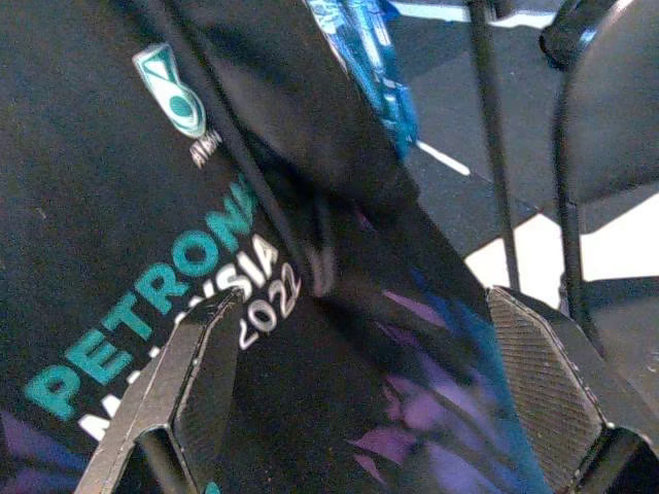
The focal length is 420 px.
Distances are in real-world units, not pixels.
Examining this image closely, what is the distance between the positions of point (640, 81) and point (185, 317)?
1.374 feet

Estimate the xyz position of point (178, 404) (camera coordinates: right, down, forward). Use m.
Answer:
(-0.026, 0.028, 0.072)

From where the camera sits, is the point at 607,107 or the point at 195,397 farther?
the point at 607,107

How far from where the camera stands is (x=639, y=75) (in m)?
0.35

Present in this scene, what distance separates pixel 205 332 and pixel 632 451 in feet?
0.26

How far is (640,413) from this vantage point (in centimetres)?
6.7

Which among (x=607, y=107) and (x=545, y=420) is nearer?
(x=545, y=420)

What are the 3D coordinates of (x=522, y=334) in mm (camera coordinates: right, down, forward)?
(43, 21, 95)

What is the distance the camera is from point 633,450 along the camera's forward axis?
0.216 feet

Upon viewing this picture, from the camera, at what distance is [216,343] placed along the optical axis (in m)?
0.09

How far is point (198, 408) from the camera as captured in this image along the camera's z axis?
0.08 metres

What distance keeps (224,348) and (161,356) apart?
0.051ft

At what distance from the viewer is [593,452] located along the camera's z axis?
0.229 ft

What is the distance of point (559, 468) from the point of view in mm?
78

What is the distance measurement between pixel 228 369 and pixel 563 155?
405mm

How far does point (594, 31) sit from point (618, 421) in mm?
396

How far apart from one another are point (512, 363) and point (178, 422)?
0.07 metres

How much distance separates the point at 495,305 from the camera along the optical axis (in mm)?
111

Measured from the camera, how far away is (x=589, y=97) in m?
0.37

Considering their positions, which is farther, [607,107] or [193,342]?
[607,107]

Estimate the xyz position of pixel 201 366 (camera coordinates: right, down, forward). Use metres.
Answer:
(-0.025, 0.024, 0.081)
